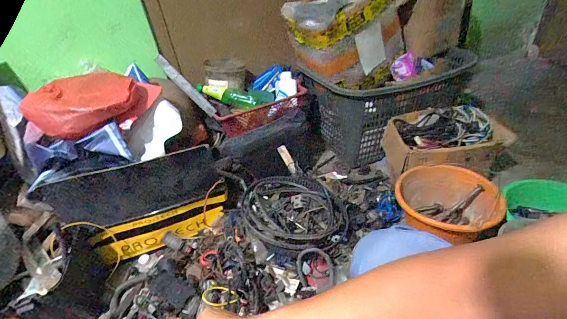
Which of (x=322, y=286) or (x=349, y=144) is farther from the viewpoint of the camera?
(x=349, y=144)

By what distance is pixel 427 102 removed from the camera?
1122mm

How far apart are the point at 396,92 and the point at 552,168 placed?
0.620 meters

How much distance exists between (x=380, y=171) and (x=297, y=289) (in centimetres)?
57.2

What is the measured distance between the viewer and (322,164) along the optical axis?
4.007ft

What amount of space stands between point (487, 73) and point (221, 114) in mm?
946

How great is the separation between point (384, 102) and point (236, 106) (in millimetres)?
504

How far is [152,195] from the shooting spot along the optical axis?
0.861 metres

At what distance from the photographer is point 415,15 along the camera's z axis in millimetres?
1269

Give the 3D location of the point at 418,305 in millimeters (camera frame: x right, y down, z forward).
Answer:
(130, 142, 299)

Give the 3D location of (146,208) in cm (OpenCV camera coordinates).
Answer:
(-38.9, 13.9, 87.4)

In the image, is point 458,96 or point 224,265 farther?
point 458,96

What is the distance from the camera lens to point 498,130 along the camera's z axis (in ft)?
3.147

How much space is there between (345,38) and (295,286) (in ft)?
2.473

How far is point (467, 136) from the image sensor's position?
0.984 metres

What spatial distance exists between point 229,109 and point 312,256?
21.41 inches

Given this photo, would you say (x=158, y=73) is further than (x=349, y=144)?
No

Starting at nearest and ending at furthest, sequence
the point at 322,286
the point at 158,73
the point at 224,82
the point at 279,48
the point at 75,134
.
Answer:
the point at 75,134, the point at 322,286, the point at 158,73, the point at 224,82, the point at 279,48

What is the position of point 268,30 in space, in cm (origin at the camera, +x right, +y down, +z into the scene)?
(-5.3, -45.3, 108.6)

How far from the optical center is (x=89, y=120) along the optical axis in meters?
0.681

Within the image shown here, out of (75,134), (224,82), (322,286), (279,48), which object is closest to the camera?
(75,134)

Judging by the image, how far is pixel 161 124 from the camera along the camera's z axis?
0.823 m

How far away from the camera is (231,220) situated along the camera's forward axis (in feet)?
3.205
